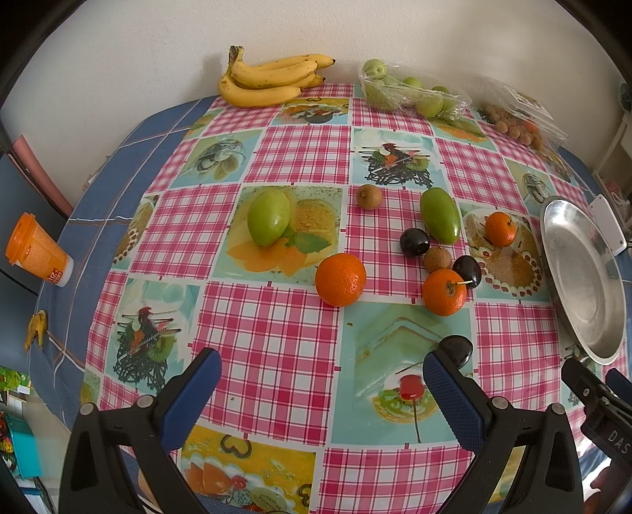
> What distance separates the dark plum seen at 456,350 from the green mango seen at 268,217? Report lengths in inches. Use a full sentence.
The Euclidean distance from the dark plum seen at 456,350 to the green mango seen at 268,217 measures 7.1 inches.
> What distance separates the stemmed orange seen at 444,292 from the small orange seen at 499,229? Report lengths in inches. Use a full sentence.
The Euclidean distance from the stemmed orange seen at 444,292 to the small orange seen at 499,229 measures 4.1 inches.
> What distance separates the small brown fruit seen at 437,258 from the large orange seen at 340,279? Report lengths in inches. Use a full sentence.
The Euclidean distance from the small brown fruit seen at 437,258 to the large orange seen at 340,279 measures 3.3 inches.
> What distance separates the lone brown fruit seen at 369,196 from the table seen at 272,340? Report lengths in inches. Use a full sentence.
The Euclidean distance from the lone brown fruit seen at 369,196 to the table seen at 272,340 measures 5.9 inches.
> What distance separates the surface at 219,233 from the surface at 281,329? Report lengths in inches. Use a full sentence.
The Euclidean distance from the surface at 219,233 to the surface at 281,329 measures 4.8 inches.
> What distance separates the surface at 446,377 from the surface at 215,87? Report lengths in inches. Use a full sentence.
The Euclidean distance from the surface at 446,377 to the surface at 215,87 measures 25.0 inches.
